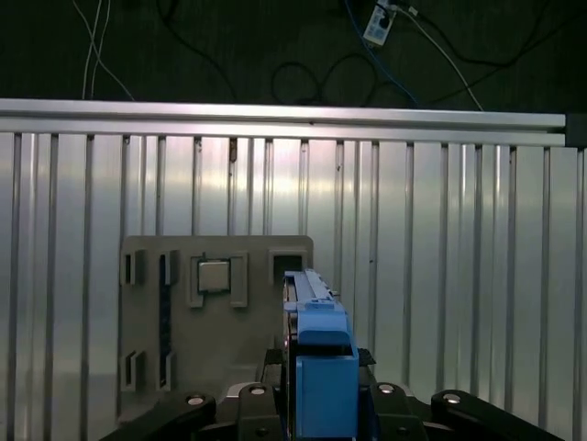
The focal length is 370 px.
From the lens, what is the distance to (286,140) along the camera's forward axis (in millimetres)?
410

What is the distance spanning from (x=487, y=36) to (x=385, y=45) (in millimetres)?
374

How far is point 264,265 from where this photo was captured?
397 millimetres

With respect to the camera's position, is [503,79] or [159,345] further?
[503,79]

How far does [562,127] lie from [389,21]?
1027mm

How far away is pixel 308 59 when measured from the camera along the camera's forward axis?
1259 millimetres

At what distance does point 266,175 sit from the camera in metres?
0.411

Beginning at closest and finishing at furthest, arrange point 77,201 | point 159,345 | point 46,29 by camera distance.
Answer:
1. point 159,345
2. point 77,201
3. point 46,29

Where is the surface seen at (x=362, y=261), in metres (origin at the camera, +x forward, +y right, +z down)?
(0.410, 0.080, 0.041)

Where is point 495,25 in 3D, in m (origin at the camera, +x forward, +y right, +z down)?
(1.288, 0.732, -0.713)

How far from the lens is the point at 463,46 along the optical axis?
4.211 ft

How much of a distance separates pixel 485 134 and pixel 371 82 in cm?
94.5

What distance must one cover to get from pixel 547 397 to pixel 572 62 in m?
1.386

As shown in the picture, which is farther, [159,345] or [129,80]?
[129,80]

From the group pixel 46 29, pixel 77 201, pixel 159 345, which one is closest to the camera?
pixel 159 345

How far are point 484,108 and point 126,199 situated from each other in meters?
1.297

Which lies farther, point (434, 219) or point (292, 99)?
point (292, 99)

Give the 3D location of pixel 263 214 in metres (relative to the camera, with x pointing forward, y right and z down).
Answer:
(0.409, -0.031, -0.011)

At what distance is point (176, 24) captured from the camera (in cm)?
124.9

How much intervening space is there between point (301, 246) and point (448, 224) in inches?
6.67

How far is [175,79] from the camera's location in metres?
1.250

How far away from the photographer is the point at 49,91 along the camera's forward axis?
1.244 m

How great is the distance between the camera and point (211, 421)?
0.347 feet
